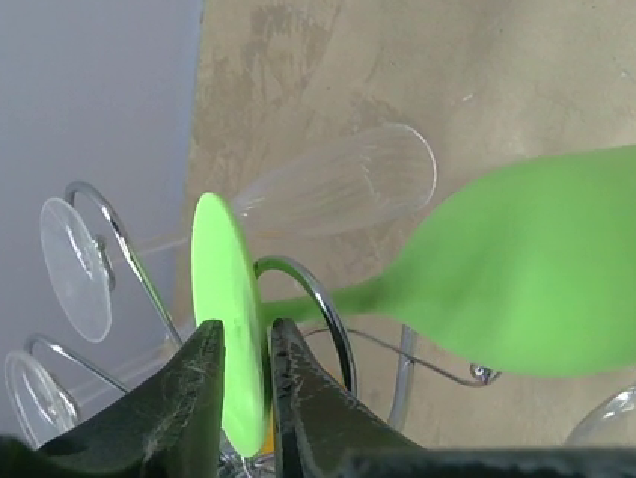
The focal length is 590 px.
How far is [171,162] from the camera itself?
71.6 centimetres

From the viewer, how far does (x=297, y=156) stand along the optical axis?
0.595 metres

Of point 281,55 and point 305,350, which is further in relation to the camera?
point 281,55

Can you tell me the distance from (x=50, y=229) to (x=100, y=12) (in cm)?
41.6

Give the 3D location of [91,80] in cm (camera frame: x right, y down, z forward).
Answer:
(-23.6, -16.4, 59.2)

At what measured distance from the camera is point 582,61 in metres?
0.409

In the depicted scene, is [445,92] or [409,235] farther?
[409,235]

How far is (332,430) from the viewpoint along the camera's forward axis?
0.262ft

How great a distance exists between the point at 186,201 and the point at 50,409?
1.573 ft

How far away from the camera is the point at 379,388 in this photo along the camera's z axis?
59.8 centimetres

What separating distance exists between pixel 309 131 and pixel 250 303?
44.0cm

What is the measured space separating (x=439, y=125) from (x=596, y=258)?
0.312m

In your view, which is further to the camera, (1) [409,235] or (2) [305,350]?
(1) [409,235]

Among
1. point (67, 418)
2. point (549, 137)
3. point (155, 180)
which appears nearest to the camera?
point (67, 418)

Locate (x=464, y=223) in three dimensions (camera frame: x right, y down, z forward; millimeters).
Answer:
(50, -5, 203)

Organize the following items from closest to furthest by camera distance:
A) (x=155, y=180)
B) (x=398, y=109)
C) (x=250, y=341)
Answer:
(x=250, y=341) < (x=398, y=109) < (x=155, y=180)

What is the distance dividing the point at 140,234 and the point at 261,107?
0.243m

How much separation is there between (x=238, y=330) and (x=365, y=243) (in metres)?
0.406

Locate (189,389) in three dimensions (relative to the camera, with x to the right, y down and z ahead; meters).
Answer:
(-0.021, 0.025, 0.096)

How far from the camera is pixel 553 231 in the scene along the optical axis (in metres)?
0.196

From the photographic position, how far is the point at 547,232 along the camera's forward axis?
0.640 feet

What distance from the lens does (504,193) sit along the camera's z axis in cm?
20.7

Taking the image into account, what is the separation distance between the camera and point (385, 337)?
1.892 feet
